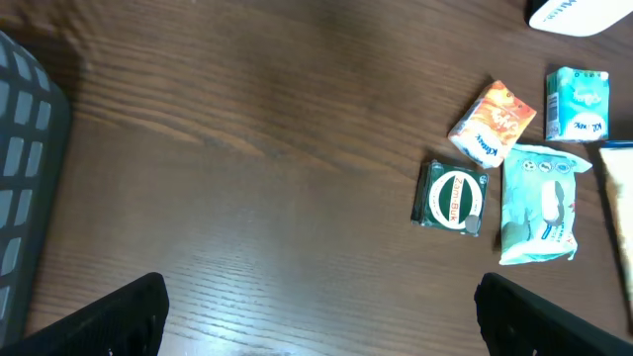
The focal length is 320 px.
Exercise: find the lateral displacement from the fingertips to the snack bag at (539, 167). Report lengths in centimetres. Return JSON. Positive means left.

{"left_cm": -22.0}

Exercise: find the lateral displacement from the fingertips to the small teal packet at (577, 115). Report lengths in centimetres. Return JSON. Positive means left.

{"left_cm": -26.6}

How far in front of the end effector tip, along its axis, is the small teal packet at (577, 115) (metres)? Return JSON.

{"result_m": 0.253}

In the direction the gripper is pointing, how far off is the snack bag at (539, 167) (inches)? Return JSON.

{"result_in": 8.6}

